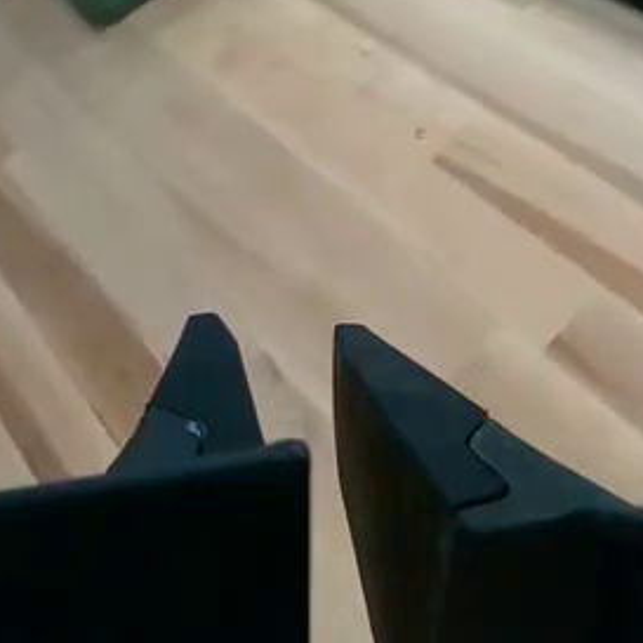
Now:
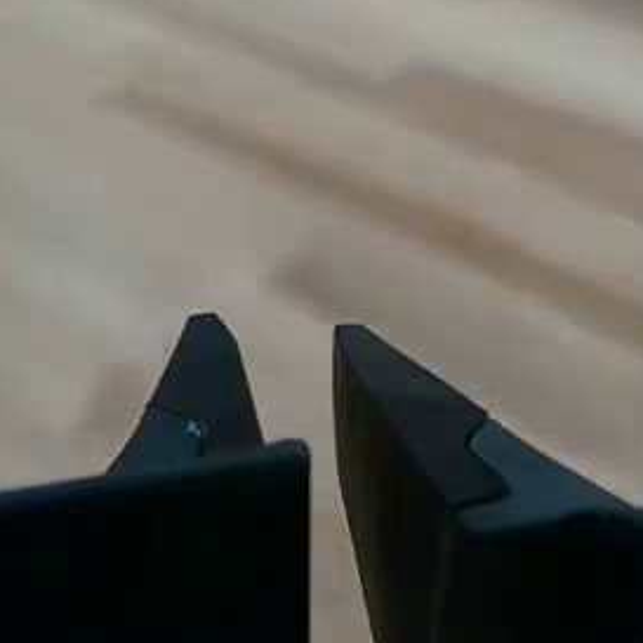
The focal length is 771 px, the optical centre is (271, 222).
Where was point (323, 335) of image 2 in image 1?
[586, 398]
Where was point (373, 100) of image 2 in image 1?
out of view
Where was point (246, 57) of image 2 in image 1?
[557, 154]
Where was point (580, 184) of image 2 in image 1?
out of view
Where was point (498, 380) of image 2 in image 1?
out of view
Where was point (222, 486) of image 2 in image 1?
on the gripper
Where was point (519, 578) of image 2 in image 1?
on the gripper
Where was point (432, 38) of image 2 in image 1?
out of view
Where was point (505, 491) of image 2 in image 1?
on the gripper
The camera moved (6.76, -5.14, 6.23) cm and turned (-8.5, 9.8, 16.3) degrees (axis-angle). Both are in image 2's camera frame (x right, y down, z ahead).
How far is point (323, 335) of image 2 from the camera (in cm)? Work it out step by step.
In image 1: (586, 398)
Lens distortion: small
With the camera's turn undone = (586, 398) rotated by (8.5, -9.8, -16.3) degrees = (457, 205)
Parallax in x = 457 - 323 = 134 px
Pixels from centre = 457 - 271 = 186 px
Depth = (focal length * move right - pixels from centre * move ahead) / parallax = (771 * 6.76 - 186 * 6.23) / 134 = (5211.96 - 1158.78) / 134 = 4053.18 / 134 = 30.2 cm
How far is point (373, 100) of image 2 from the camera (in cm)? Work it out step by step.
In image 1: out of view, so can't triangulate
Depth ~ 32.1 cm
